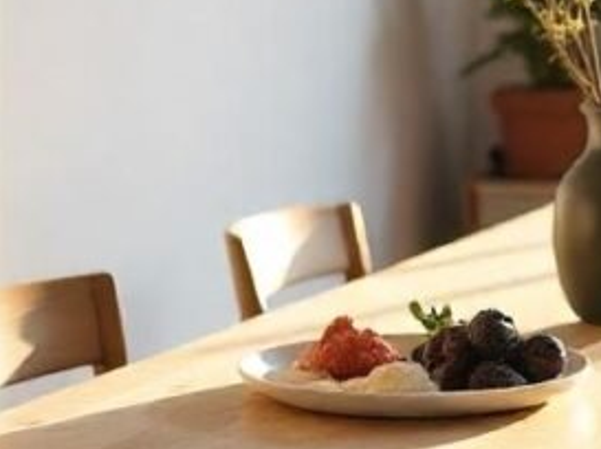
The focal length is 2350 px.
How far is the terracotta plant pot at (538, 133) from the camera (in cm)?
498.8
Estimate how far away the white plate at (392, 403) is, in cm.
220.4
